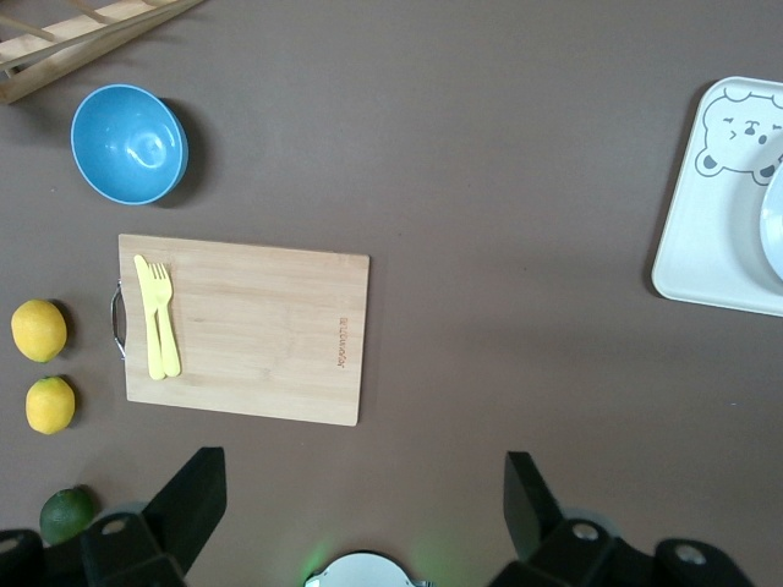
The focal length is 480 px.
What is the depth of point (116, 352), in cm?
66.5
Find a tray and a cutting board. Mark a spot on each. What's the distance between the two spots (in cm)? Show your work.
Tray: pixel (711, 262), depth ≈ 59.3 cm
Cutting board: pixel (267, 318), depth ≈ 62.9 cm
Gap across the image ≈ 57.3 cm
Depth gap = 62.9 - 59.3 = 3.6 cm
Distance = √(gap across the image² + depth gap²) = √(57.3² + 3.6²) = 57.4 cm
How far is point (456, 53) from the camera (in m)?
0.556
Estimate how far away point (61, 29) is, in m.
0.525
